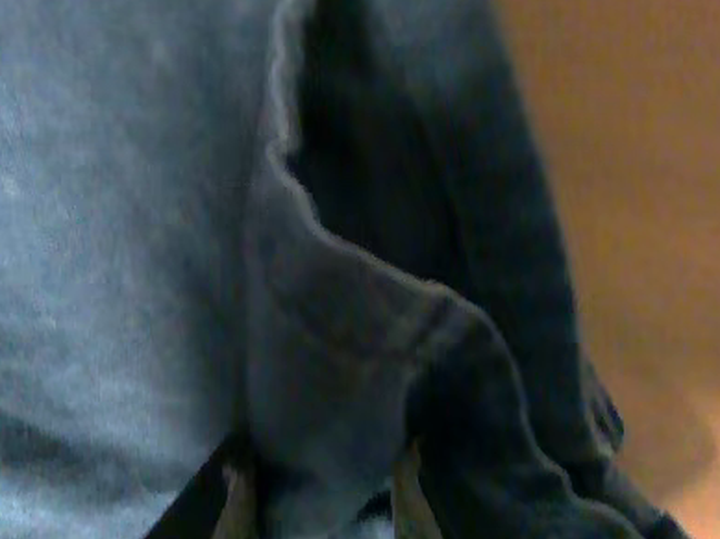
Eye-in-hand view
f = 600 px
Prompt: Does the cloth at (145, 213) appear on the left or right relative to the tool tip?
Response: Left.

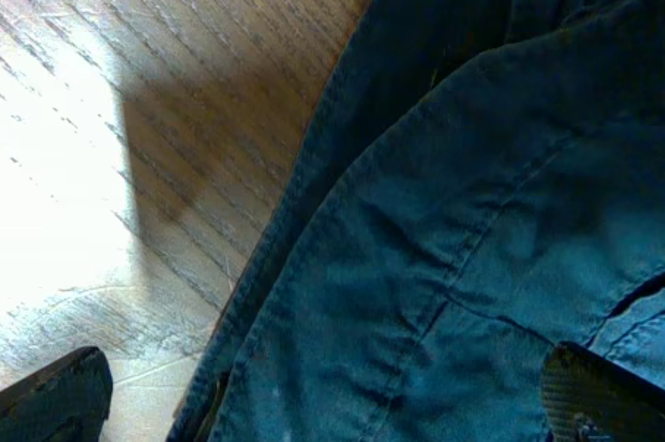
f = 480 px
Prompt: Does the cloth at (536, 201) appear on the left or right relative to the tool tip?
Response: Right.

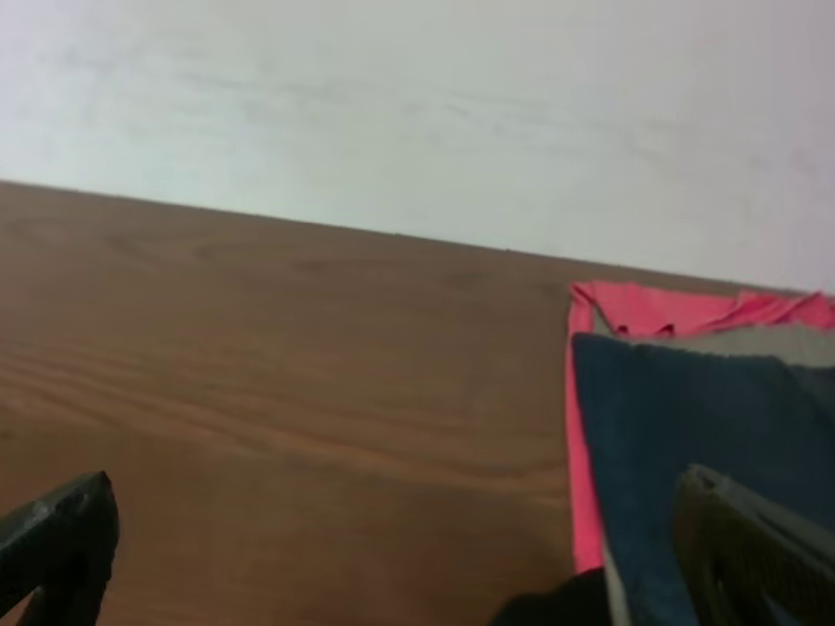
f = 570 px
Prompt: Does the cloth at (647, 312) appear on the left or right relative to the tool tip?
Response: Right.

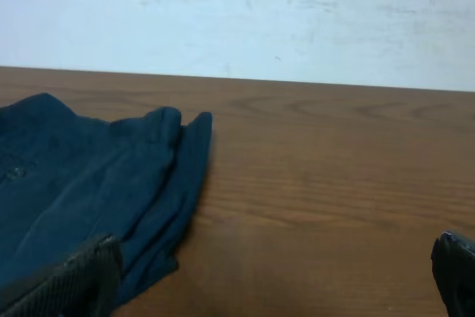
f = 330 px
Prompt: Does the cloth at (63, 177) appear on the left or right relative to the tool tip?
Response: Left.

